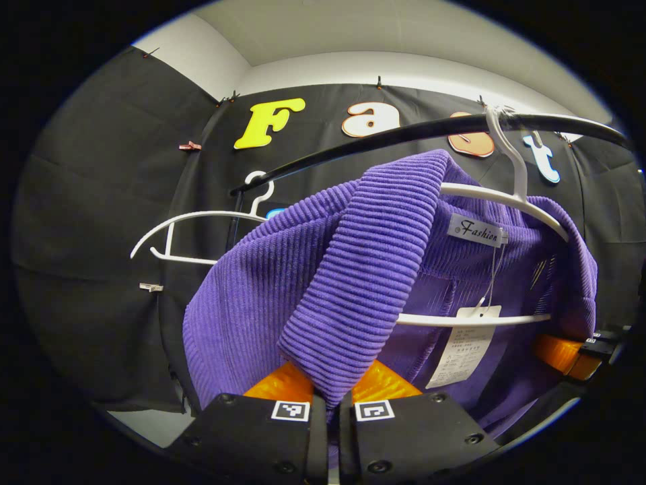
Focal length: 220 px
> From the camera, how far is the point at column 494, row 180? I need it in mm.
539 millimeters.
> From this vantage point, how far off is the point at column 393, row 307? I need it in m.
I'd estimate 0.066 meters.
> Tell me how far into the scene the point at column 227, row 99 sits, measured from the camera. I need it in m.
0.916 meters or so.
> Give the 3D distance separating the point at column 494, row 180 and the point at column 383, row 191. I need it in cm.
Straight line: 76.6 centimeters.
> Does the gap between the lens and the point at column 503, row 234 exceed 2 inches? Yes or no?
Yes
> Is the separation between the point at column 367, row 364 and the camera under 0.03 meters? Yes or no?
No
